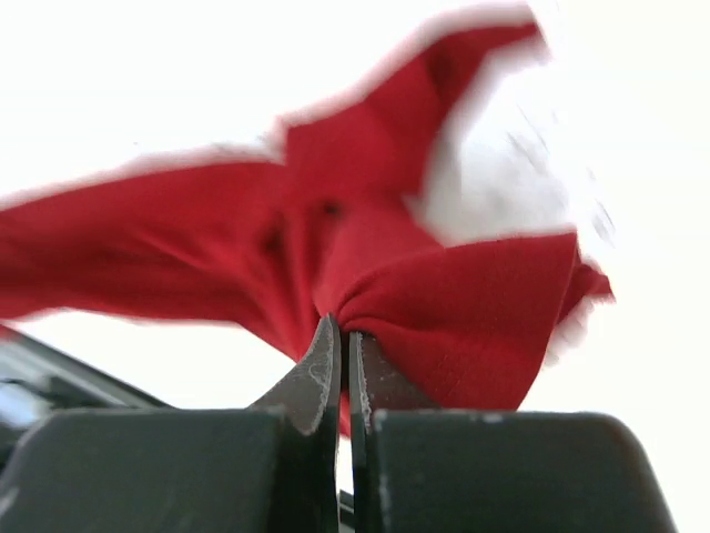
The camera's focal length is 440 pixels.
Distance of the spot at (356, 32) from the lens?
The camera is 33.7 centimeters from the spot at (356, 32).

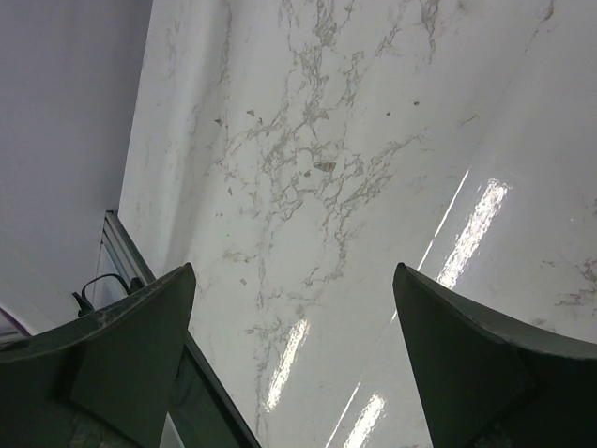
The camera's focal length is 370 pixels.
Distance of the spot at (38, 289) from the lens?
The camera is 44.1 centimeters from the spot at (38, 289).

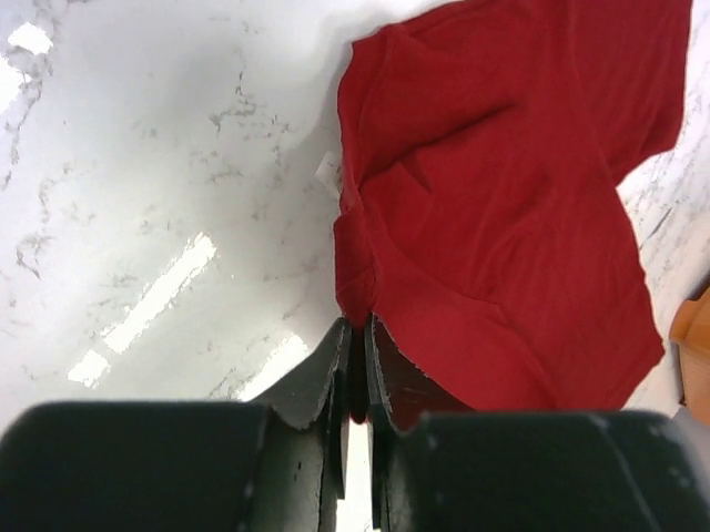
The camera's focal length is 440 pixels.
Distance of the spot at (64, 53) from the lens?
The camera is 17.9 centimeters from the spot at (64, 53).

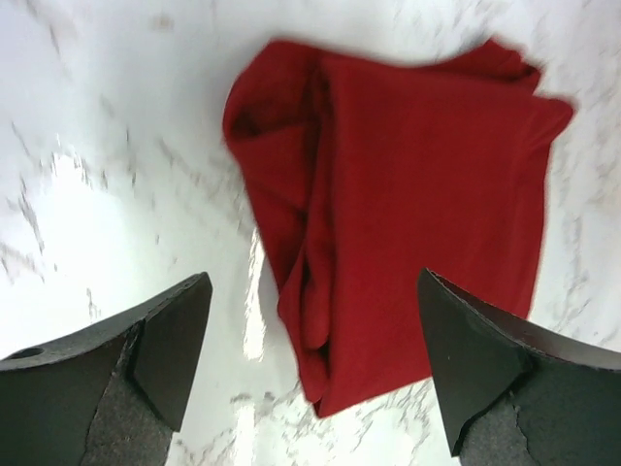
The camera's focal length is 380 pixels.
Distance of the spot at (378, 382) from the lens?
The camera is 26.2 centimeters from the spot at (378, 382).

